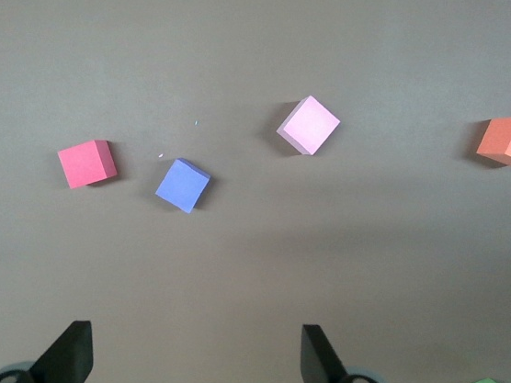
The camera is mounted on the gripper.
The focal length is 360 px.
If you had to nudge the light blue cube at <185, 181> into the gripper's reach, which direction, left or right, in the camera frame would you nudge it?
Right

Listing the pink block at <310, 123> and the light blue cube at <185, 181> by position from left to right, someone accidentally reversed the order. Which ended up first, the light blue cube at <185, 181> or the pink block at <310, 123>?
The pink block

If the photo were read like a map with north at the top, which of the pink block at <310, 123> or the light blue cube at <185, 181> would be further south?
The light blue cube

